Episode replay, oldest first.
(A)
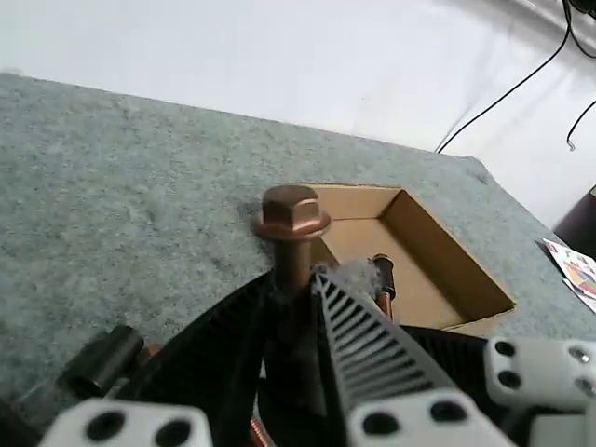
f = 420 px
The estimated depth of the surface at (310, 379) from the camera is 11.7 cm.
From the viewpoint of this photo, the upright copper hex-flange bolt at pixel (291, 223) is 10.4 cm away.
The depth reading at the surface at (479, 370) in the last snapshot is 12.4 cm.
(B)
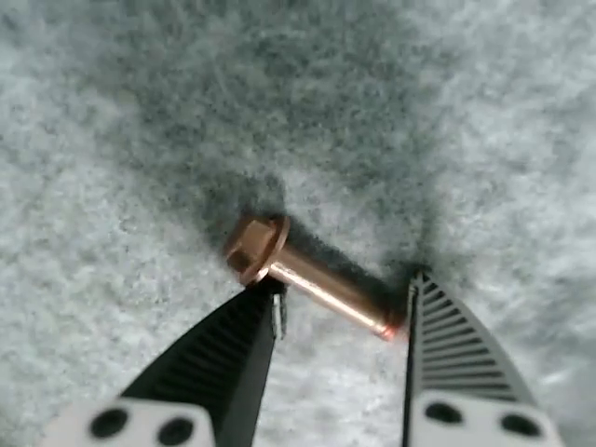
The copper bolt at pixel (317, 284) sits 11.1 cm from the camera.
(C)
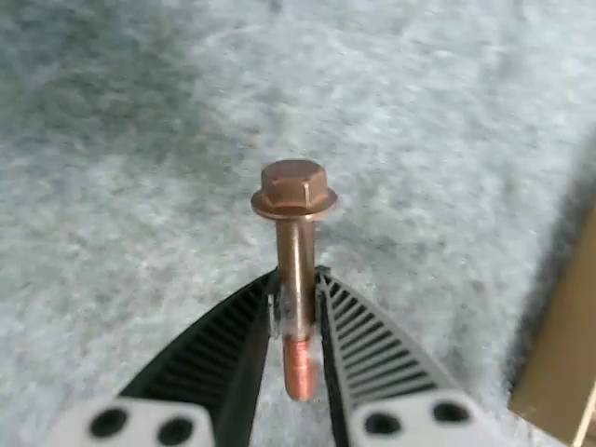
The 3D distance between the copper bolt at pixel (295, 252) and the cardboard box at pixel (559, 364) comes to 18.1 cm.
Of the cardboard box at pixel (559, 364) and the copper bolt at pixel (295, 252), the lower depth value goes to the copper bolt.
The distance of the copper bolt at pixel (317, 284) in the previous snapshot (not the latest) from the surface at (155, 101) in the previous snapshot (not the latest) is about 6.1 cm.
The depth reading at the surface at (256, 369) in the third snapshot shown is 11.0 cm.
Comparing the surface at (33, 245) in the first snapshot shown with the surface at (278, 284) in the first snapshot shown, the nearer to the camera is the surface at (278, 284) in the first snapshot shown.
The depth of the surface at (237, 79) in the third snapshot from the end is 46.3 cm.
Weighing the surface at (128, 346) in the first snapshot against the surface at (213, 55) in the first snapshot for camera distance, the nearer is the surface at (128, 346) in the first snapshot.
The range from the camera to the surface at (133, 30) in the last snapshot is 15.8 cm.
